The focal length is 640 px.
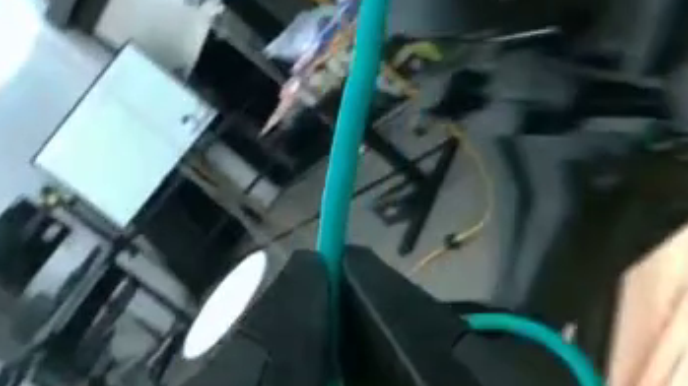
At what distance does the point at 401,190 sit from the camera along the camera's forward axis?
329.1 cm

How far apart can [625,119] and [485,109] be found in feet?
0.153

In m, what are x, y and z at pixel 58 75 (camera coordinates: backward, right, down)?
(-4.188, -1.981, -0.812)

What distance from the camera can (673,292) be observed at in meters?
0.487

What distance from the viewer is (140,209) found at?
14.836 feet

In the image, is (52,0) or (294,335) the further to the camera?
(52,0)

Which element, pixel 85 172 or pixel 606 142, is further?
pixel 85 172

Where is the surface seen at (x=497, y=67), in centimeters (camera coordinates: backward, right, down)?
(-21.7, 5.0, -4.2)

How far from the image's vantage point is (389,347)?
0.074 metres

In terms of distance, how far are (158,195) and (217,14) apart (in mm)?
1401

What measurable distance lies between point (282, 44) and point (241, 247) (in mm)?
2404

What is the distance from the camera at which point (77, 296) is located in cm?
307.7

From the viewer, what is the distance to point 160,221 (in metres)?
4.615

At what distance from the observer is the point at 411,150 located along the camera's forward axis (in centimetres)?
367.8

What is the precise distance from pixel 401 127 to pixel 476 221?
4.930 feet

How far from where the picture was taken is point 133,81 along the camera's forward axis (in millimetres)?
4420

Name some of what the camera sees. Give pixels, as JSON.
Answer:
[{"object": "teal cord", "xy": [330, 260]}]

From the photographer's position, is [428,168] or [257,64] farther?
[257,64]
